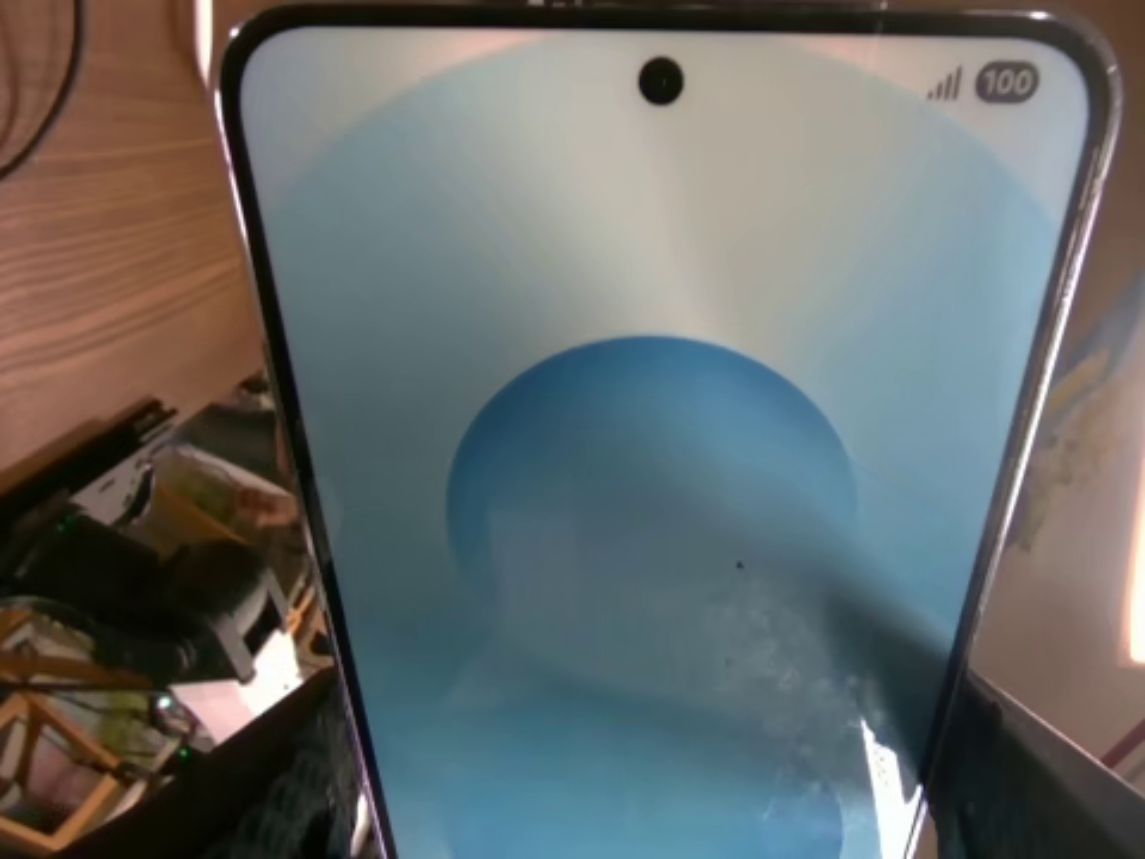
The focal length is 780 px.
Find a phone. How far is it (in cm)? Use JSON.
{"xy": [666, 242], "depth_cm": 6.8}
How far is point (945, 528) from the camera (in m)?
0.078
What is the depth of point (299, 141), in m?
0.066
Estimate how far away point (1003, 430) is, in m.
0.074
